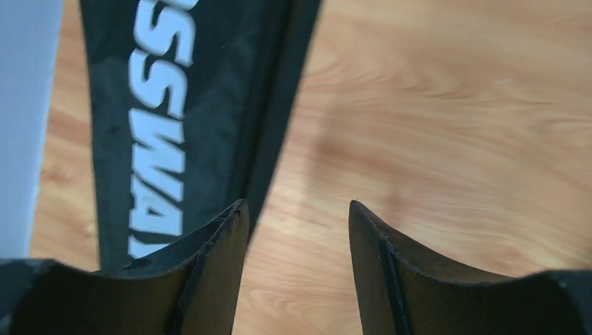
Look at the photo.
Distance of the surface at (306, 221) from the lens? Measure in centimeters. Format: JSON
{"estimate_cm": 24.9}
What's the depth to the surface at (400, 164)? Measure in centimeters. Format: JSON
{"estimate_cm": 23.0}
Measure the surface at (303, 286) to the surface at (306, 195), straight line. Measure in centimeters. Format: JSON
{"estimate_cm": 8.0}
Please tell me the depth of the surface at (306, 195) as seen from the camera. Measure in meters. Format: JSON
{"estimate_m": 0.246}
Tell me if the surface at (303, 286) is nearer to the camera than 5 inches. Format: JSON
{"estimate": false}
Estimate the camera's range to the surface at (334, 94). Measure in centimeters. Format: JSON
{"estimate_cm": 23.1}
